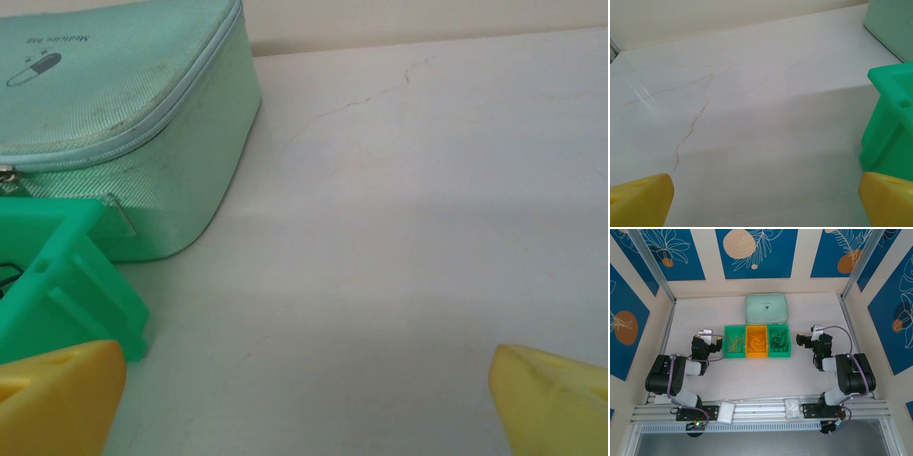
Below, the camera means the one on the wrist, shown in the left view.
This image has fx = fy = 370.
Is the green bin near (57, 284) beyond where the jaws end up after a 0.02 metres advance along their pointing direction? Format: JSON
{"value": true}
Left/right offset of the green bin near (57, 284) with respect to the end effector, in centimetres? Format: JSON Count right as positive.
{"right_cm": -9.1}
